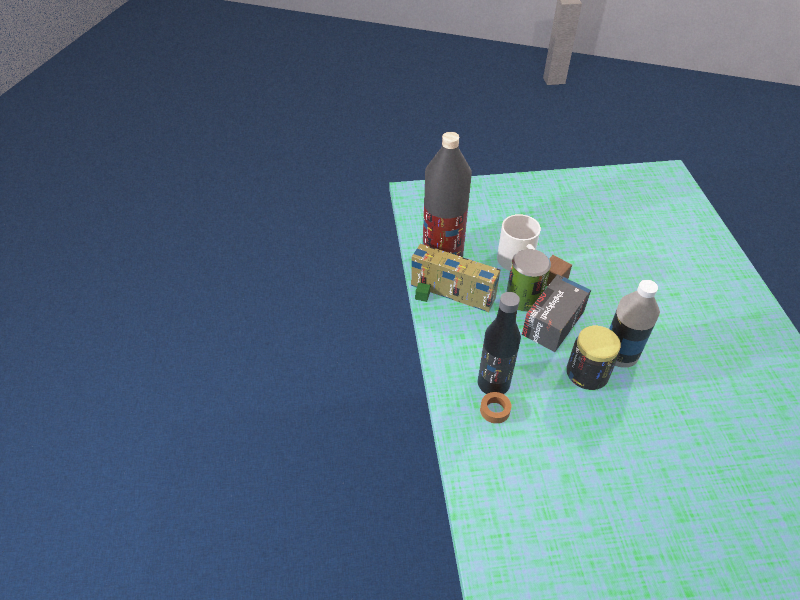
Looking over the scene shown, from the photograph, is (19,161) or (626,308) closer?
(626,308)

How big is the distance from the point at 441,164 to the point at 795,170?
239.8 centimetres

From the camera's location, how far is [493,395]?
3.755 feet

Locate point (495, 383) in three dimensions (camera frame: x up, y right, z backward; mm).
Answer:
(-147, 168, -1136)

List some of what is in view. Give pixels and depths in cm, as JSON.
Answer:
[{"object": "mug", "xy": [519, 231], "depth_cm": 138.6}, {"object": "box", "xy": [555, 312], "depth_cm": 121.0}]

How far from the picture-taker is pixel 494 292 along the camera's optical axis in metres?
1.280

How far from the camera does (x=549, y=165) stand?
113.78 inches

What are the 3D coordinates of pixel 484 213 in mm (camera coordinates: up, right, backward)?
(200, 196, -1496)

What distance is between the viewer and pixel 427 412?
204.4cm

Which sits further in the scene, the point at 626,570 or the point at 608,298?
the point at 608,298

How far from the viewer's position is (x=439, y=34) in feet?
12.143

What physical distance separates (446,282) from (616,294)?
1.166ft

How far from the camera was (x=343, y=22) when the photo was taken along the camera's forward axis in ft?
12.462

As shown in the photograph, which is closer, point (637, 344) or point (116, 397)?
point (637, 344)

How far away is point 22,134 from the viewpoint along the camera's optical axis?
304.6 cm

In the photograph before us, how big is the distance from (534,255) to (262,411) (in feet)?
3.758

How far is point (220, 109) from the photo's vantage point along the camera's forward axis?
318.8 centimetres

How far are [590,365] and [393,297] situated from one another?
1.303 m
